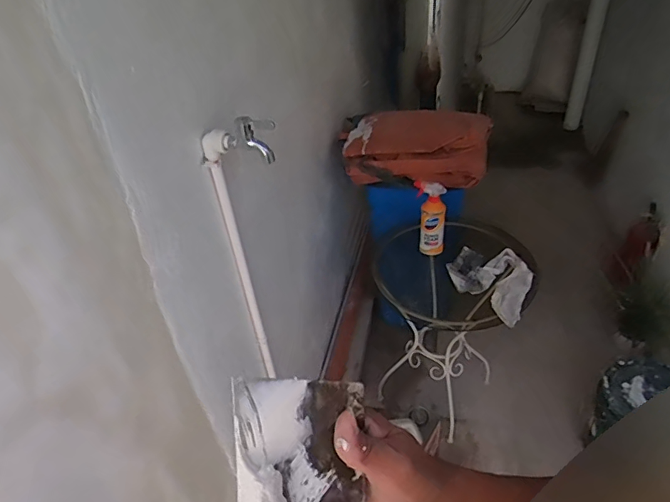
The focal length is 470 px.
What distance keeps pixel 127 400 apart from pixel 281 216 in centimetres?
90.3

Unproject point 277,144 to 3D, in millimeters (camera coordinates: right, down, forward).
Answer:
(-161, -299, 1332)

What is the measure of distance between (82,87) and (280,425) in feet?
1.522

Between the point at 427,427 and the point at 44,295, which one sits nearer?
the point at 44,295

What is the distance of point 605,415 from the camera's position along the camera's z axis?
142.2cm

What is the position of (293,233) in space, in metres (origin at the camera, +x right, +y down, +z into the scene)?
(-0.139, -0.058, 1.580)

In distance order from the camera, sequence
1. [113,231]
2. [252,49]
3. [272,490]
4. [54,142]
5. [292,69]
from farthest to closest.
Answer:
[292,69] → [252,49] → [113,231] → [54,142] → [272,490]

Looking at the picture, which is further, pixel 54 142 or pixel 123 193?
pixel 123 193

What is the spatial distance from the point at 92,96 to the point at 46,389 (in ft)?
1.147

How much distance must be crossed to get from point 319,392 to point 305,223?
1270 mm

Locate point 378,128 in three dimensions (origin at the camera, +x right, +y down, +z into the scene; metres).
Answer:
(0.153, -0.433, 1.665)

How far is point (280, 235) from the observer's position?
1550 mm

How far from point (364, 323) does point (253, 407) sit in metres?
1.585

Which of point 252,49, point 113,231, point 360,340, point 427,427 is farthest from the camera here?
point 360,340

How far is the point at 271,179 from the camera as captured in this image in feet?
4.704

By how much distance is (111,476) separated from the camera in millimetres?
684

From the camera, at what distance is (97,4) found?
0.565 meters

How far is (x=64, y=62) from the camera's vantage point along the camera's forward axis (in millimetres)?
526

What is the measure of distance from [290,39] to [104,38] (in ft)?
2.295

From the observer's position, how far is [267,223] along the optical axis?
1520 mm

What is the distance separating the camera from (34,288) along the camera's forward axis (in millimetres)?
521

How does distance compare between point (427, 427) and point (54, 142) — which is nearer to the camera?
point (54, 142)

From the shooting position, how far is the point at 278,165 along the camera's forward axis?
1.419 m
